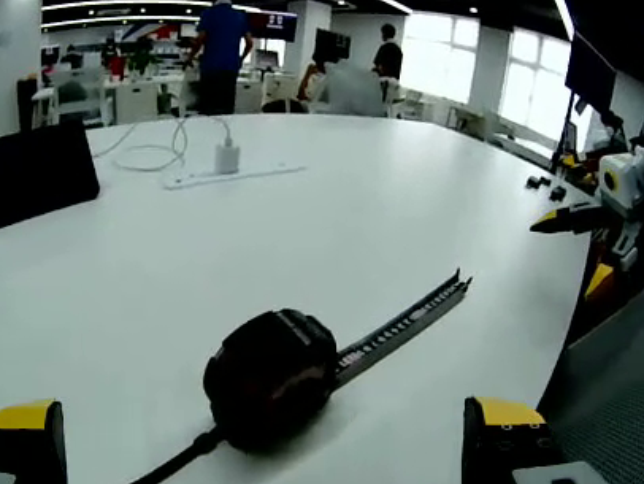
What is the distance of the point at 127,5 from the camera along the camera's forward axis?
15.204ft

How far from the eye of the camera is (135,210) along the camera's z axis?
447 millimetres

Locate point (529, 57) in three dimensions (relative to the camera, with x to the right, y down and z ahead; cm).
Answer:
(347.7, -291.2, 411.7)

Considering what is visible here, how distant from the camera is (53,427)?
0.064 meters

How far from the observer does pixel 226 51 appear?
9.074ft

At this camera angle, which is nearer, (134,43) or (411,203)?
(411,203)

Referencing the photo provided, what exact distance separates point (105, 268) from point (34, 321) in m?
0.107

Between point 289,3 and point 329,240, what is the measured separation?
296.16 inches

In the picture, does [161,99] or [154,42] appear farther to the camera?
[154,42]

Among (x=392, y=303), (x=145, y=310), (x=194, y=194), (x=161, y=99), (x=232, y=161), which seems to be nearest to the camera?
(x=145, y=310)

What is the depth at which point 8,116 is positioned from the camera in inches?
126.68

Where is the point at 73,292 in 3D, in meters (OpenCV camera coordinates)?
(-0.254, 0.054, 0.277)

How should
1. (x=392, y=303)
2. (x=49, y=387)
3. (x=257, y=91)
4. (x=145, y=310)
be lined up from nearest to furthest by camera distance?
(x=49, y=387) < (x=145, y=310) < (x=392, y=303) < (x=257, y=91)

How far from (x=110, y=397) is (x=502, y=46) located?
20.438ft

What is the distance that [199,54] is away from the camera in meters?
2.869

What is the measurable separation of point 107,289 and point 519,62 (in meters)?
6.091

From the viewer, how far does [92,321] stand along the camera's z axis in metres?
0.255

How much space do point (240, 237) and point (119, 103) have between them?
325.6cm

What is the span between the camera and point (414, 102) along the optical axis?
17.562 ft

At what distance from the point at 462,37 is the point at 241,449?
6.529 m

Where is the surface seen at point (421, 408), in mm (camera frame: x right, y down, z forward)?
(85, 135, 245)

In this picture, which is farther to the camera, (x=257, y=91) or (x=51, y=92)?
(x=257, y=91)

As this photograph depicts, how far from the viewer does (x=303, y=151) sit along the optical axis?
0.839 metres
